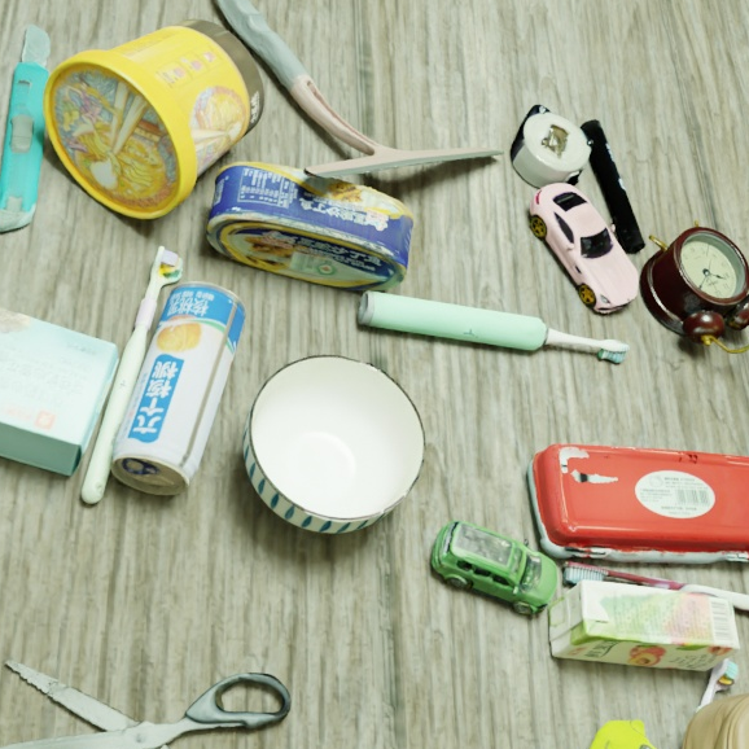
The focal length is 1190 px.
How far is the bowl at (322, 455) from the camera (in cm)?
78.1
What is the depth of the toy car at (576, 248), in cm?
98.8
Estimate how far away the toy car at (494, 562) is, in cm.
81.0
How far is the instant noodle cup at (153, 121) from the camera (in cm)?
84.0
